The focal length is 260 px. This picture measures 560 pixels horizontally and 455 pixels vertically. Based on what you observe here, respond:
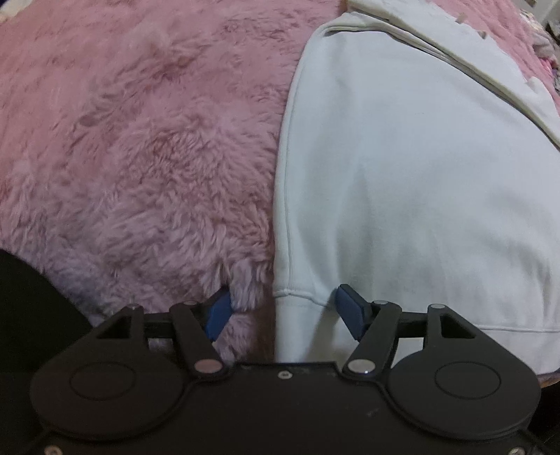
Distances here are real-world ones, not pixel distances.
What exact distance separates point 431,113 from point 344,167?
108mm

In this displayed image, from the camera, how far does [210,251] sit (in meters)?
0.136

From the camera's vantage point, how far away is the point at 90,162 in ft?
0.451

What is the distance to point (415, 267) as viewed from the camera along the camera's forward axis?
0.147 m

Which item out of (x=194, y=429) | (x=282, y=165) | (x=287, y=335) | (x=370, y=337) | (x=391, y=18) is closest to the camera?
(x=194, y=429)

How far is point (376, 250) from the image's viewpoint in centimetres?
14.7

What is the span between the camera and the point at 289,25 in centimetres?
19.7

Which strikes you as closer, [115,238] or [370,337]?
[370,337]

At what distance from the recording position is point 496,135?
0.189m

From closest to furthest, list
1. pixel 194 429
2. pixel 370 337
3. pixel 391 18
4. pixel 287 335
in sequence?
pixel 194 429
pixel 370 337
pixel 287 335
pixel 391 18

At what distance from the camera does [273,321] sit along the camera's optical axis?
0.136m

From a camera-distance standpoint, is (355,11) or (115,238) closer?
(115,238)

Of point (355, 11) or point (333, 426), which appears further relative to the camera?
point (355, 11)

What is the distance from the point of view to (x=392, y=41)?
0.701ft

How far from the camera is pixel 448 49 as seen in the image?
0.744 ft

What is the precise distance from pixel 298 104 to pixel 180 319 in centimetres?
15.1

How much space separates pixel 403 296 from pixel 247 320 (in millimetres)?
92

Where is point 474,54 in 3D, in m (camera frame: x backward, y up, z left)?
(-0.255, 0.264, -0.288)

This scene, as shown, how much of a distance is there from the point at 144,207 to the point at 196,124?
0.061 metres

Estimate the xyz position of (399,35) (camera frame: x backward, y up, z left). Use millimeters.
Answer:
(-222, 220, -131)

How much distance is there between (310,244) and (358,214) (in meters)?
0.035

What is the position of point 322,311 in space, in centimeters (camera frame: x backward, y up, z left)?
(-13.1, -4.3, -1.9)

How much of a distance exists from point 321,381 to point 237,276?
8.7 cm
